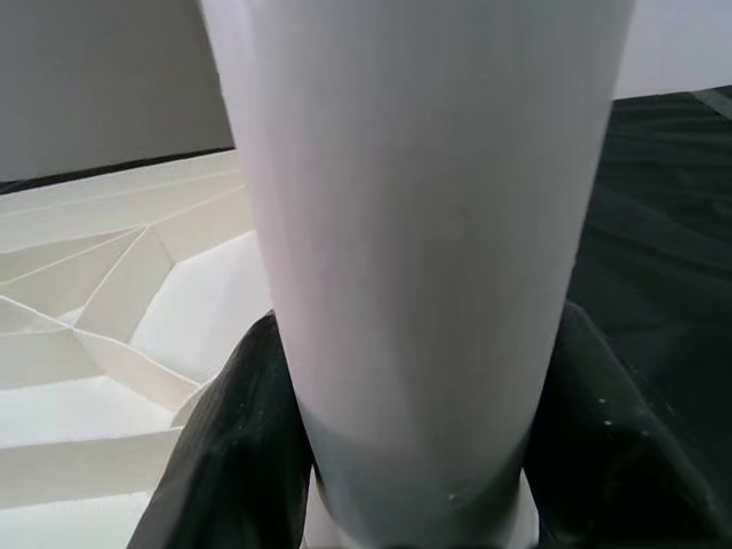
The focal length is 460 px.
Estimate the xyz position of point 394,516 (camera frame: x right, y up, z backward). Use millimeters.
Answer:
(3, -34, -63)

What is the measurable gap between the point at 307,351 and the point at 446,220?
23 mm

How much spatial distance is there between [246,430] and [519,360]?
34 mm

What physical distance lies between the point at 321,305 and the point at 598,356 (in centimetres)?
3.8

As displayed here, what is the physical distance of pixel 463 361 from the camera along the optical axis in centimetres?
5.2

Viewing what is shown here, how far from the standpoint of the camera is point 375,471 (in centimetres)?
5.9

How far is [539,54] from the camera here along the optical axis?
0.044 m

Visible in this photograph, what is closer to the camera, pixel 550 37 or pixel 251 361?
pixel 550 37

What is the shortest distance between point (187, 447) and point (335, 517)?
0.087 feet

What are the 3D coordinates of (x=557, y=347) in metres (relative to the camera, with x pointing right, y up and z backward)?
(0.026, -0.011, -0.064)

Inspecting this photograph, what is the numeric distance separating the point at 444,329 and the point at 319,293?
0.048ft

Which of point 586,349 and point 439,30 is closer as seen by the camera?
point 439,30

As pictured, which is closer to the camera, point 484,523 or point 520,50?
point 520,50

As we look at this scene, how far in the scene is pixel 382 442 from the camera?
0.185 feet

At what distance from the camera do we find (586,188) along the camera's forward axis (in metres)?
0.056

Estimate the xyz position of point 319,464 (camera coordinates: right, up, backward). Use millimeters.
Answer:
(-7, -28, -67)

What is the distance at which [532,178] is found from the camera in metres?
0.050

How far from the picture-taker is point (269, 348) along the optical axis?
6.8 centimetres

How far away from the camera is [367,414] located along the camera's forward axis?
0.181 ft

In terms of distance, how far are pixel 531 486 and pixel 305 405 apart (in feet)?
0.115

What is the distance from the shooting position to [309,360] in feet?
0.184
